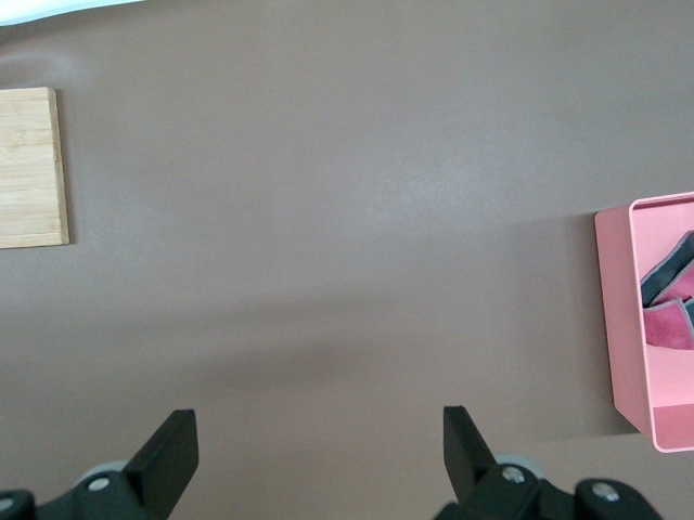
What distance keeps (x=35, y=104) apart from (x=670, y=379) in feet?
3.38

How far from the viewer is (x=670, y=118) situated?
0.59 meters

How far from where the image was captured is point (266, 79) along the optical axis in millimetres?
617

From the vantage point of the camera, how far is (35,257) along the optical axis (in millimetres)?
653

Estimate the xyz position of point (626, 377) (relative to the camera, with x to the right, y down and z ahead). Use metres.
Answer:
(0.381, 0.160, 0.572)

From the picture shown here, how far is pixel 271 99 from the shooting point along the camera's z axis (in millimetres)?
618

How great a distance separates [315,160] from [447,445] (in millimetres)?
523

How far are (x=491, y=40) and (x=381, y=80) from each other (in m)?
0.17

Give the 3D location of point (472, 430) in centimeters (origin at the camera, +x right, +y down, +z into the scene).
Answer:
(3.8, 5.2, 12.9)

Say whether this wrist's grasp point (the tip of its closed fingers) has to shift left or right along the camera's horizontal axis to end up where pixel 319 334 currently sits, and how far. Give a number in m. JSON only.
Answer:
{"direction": "left", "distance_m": 0.035}

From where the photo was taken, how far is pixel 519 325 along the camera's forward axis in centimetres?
61.9

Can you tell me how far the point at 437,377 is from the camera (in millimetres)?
631

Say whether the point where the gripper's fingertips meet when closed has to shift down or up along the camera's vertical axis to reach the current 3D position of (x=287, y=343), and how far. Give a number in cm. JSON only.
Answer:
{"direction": "down", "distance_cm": 6.6}

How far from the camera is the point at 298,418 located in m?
0.65

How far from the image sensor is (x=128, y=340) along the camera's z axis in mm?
654

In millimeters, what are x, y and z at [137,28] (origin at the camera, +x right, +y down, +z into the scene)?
(-319, -350, 623)

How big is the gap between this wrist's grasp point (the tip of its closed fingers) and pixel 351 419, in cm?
51.3

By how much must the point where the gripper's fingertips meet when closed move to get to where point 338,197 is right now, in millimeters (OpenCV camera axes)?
(-5, -155, 458)

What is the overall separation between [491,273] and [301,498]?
457 mm

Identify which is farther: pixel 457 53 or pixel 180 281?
pixel 180 281

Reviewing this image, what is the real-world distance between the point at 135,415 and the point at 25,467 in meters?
0.21

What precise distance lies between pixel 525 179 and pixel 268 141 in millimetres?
380

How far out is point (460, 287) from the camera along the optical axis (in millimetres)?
621
